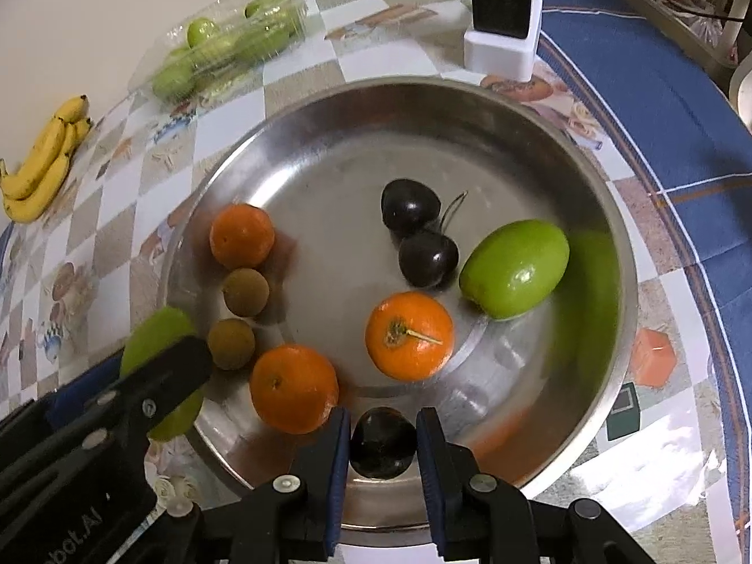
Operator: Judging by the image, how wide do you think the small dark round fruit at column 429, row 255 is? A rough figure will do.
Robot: Just about 3 cm.
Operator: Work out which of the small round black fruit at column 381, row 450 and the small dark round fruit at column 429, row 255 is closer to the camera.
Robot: Should be the small round black fruit.
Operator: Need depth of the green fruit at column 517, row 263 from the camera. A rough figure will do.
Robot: That's 13 cm.
